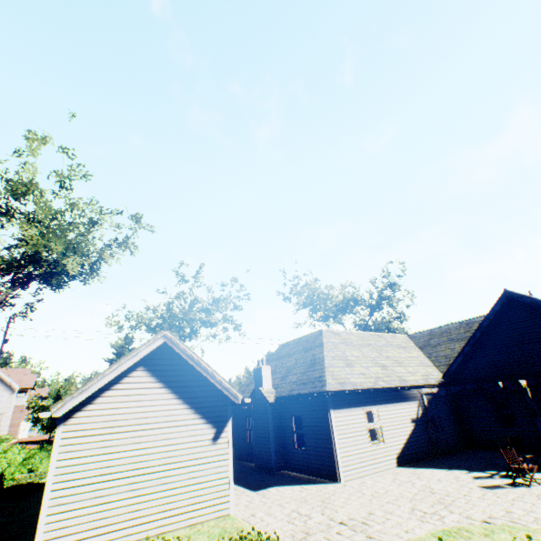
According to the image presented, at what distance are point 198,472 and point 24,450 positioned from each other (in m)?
19.6

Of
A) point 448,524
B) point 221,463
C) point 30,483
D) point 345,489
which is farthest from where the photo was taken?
point 30,483

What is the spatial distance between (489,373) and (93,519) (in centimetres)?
1925

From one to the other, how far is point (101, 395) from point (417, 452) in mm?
14828

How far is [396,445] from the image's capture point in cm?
1404

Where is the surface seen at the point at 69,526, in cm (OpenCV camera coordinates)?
(-510, 653, 721)

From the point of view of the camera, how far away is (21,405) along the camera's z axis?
136ft

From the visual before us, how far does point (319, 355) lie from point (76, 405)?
12240mm

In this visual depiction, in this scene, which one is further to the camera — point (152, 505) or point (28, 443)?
point (28, 443)

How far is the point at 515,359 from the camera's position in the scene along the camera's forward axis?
51.4 feet

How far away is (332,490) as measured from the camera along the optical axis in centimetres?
1079

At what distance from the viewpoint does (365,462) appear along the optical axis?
12701mm

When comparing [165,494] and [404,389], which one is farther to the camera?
[404,389]

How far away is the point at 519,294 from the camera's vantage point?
15.6 meters

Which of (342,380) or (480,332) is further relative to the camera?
(480,332)

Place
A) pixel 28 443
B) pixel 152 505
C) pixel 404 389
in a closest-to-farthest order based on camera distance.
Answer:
pixel 152 505 → pixel 404 389 → pixel 28 443

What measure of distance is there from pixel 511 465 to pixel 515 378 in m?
7.07

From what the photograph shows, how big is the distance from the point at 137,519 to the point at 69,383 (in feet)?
74.8

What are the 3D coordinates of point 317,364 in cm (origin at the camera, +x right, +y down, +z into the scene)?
(262, 526, 1613)

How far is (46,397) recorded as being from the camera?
24307mm

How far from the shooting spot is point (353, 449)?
498 inches

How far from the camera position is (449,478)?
11097 millimetres

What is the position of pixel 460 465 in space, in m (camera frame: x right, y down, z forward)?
(8.42, 8.68, 12.95)
